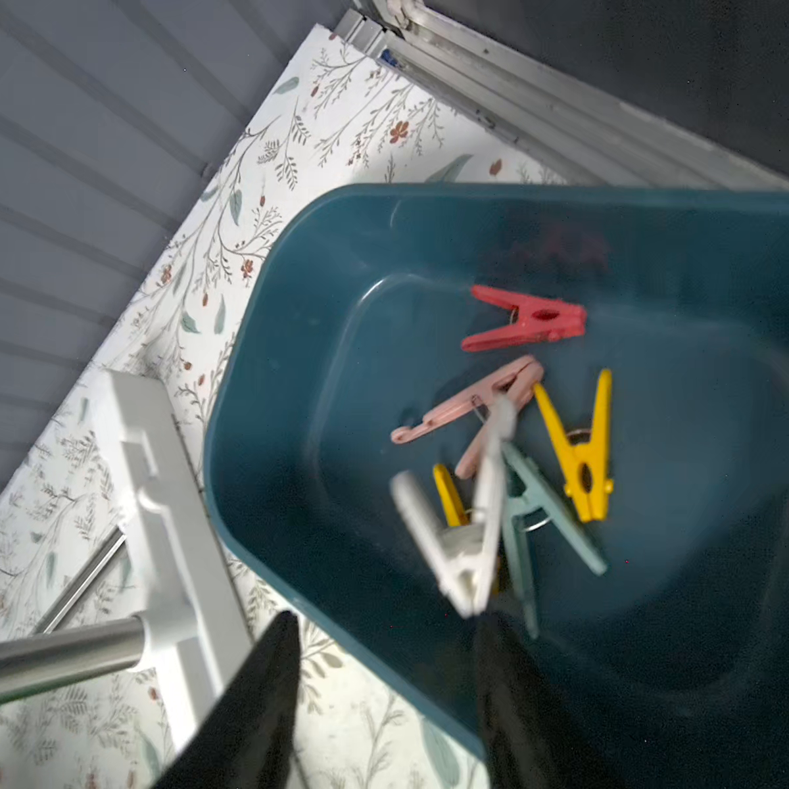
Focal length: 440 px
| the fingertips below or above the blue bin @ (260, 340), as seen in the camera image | Below |
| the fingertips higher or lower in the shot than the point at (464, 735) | Higher |
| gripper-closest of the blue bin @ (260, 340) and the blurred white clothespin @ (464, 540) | The blurred white clothespin |
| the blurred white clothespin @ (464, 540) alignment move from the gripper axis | 2.5 cm right, 3.5 cm down |
